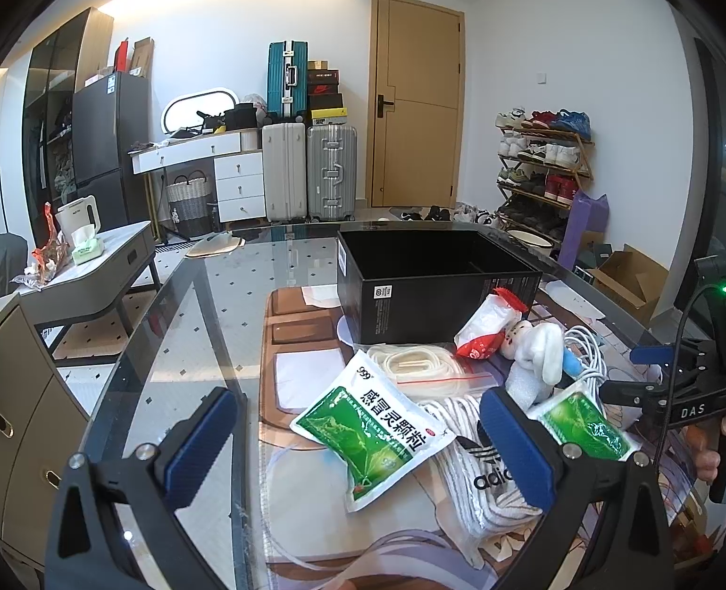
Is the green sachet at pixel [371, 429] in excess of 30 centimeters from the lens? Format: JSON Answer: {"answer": false}
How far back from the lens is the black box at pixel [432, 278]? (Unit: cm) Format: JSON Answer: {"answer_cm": 21.2}
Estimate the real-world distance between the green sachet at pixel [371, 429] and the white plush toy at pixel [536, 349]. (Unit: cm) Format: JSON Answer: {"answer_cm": 12.2}
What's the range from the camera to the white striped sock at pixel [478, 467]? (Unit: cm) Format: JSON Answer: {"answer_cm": 12.4}
